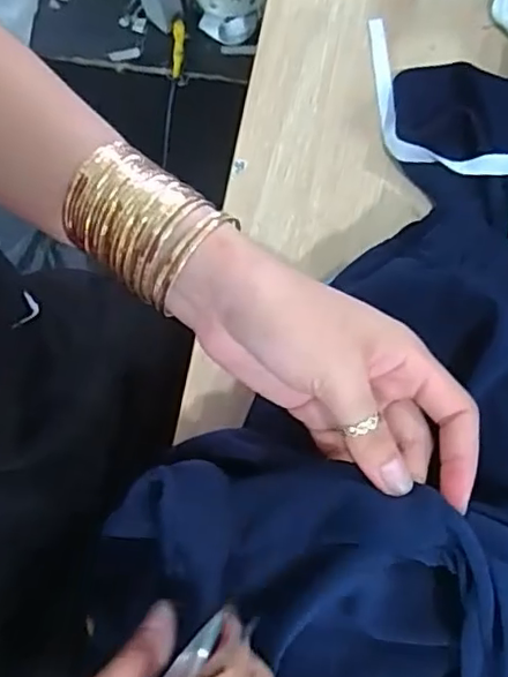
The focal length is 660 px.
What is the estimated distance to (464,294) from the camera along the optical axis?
0.992 feet

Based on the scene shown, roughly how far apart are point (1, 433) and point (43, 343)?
0.06 meters

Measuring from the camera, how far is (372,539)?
0.25 m

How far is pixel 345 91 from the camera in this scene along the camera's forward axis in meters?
0.45

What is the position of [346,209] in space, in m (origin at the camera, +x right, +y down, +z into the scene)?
(0.063, -0.082, 0.423)

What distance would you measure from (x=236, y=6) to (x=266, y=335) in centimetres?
73.9

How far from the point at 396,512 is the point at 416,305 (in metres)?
0.11

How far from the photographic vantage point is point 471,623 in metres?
0.25

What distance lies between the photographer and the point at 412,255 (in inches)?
13.07

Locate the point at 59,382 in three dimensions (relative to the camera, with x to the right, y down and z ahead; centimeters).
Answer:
(-10.8, 2.7, 39.7)

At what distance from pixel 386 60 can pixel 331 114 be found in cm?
5.5

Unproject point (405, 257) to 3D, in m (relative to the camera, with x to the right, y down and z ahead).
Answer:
(0.080, -0.041, 0.333)

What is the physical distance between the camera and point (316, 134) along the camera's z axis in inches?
17.45

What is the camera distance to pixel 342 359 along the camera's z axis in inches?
9.92

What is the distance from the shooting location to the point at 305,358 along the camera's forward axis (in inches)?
9.92
